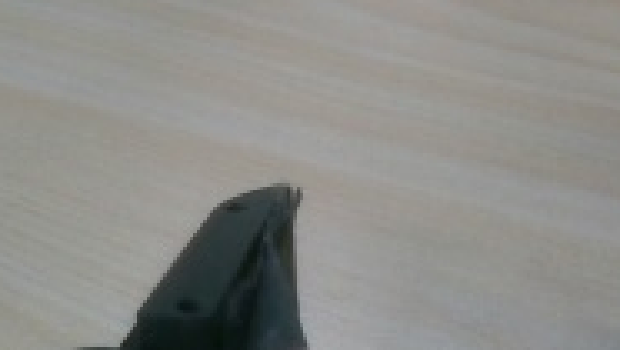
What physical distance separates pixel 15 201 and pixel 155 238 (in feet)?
0.179

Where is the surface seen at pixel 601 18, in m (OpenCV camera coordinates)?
(0.080, -0.043, 0.191)

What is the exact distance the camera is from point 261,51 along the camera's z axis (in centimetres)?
23.4

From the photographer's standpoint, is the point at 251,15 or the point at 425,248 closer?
the point at 425,248

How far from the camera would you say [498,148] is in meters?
0.176

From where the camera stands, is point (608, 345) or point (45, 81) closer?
point (608, 345)

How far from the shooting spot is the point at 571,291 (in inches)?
5.74

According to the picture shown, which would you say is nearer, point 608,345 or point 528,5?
point 608,345

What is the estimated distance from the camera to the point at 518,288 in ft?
0.494

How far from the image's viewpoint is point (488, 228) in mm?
163

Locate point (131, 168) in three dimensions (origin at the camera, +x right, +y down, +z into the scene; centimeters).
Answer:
(-5.0, -0.2, 21.9)

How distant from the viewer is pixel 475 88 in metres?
0.192

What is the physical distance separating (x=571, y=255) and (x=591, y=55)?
0.062 m

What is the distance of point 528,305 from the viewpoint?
0.148 metres

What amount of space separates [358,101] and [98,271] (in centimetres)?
8.3

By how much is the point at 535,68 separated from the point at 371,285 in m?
0.075

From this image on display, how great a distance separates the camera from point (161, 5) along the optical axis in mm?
270

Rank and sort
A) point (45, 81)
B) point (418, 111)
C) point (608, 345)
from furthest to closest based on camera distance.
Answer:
point (45, 81)
point (418, 111)
point (608, 345)

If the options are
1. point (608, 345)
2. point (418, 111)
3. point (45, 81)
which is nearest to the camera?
point (608, 345)

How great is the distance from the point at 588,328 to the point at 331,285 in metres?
0.059

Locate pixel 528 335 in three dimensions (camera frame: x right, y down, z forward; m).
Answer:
(0.045, 0.033, 0.143)

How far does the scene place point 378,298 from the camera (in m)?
0.162
